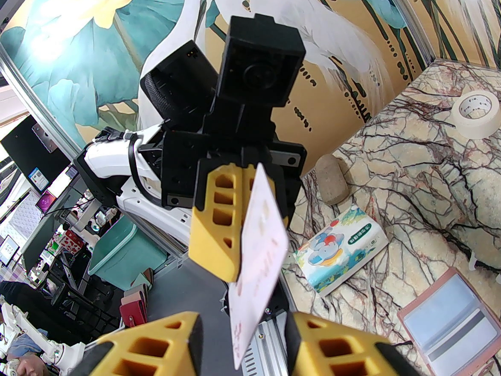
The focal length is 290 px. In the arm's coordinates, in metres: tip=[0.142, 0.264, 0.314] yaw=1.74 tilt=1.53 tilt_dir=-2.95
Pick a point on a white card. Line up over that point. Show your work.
White card: at (264, 240)
Where the gripper would land: (257, 304)
Gap right in the image ≈ 0.010 m
Gap up in the image ≈ 0.021 m
Image right, in the arm's axes = (cos(yaw), sin(yaw)) = (cos(1.74), sin(1.74)) = (-0.168, 0.986)
Image up, in the arm's axes = (-sin(yaw), cos(yaw)) = (-0.986, -0.168)
Move = gap right · image right + gap up · image up = 0.010 · (-0.168, 0.986) + 0.021 · (-0.986, -0.168) = (-0.022, 0.006) m
Target = tip + move = (0.142, 0.264) + (-0.022, 0.006) = (0.120, 0.270) m
Distance to move = √((-0.022)² + 0.006²) = 0.023 m
Already lined up (within 0.02 m)? 0.023 ≥ 0.02, so no
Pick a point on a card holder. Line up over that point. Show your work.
Card holder: at (452, 328)
Where the gripper would land: (257, 304)
Gap right in the image ≈ 0.078 m
Gap up in the image ≈ 0.037 m (measured parallel to the ground, though from here the point appears below the landing spot)
Image right, in the arm's axes = (cos(yaw), sin(yaw)) = (cos(1.74), sin(1.74)) = (-0.168, 0.986)
Image up, in the arm's axes = (-sin(yaw), cos(yaw)) = (-0.986, -0.168)
Move = gap right · image right + gap up · image up = 0.078 · (-0.168, 0.986) + 0.037 · (-0.986, -0.168) = (-0.050, 0.071) m
Target = tip + move = (0.142, 0.264) + (-0.050, 0.071) = (0.092, 0.335) m
Distance to move = √((-0.050)² + 0.071²) = 0.087 m
Already lined up (within 0.02 m)? 0.087 ≥ 0.02, so no
